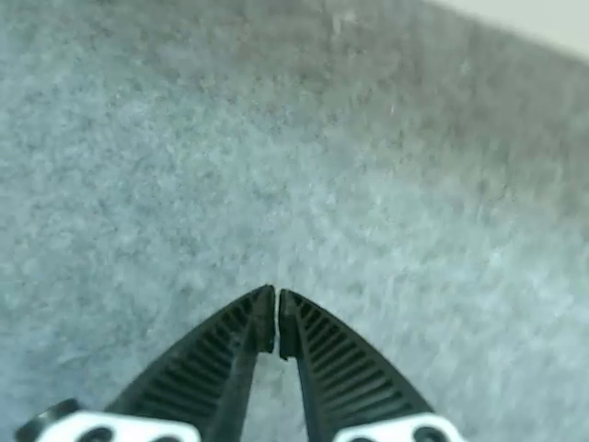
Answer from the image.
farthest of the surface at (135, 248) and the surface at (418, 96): The surface at (418, 96)
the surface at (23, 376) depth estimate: 135 millimeters
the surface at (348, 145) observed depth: 176 millimeters
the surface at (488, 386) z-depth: 148 millimeters
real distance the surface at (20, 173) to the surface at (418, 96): 166 millimeters
